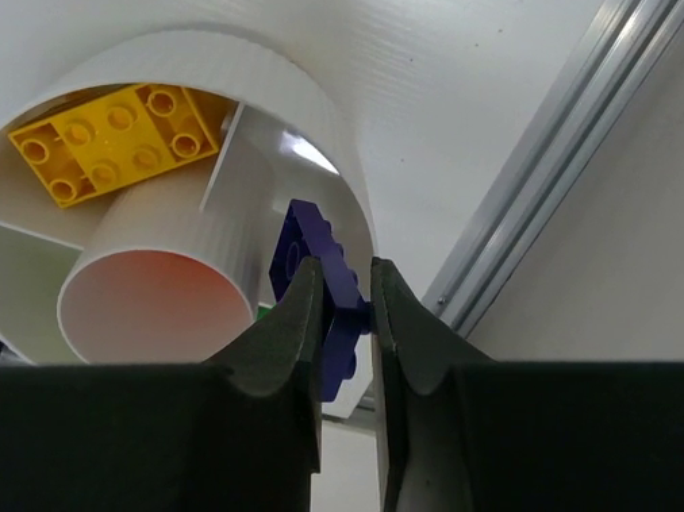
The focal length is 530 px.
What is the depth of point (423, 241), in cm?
30.8
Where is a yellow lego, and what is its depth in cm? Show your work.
Location: (92, 147)
Opposite edges: (110, 92), (142, 179)
Apparent size = sqrt((142 - 110)**2 + (179 - 92)**2) = 93 px
Real size ~ 3.2 cm
Depth = focal length * real size / apparent size = 530 * 3.2 / 93 = 18.2 cm
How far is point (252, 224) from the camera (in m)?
0.20
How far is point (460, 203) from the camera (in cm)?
29.7
